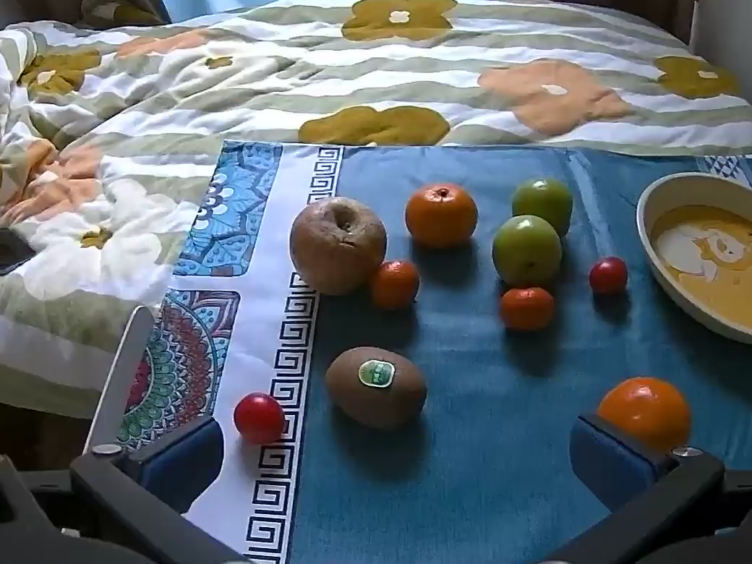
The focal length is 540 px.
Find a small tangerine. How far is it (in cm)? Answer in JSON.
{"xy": [395, 283], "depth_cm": 37.8}
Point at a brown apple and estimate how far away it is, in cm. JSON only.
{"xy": [338, 246], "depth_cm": 36.4}
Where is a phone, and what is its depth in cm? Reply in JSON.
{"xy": [6, 251], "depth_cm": 72.4}
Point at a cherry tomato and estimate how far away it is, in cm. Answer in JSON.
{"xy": [608, 276], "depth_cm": 38.7}
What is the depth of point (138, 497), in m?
0.073
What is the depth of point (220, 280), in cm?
41.9
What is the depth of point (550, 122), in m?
0.896
